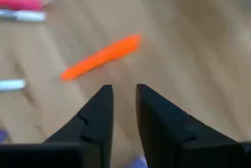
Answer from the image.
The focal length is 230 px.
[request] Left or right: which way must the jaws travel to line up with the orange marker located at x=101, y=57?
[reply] left
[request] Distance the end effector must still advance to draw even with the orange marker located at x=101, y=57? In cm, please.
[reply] 12.4
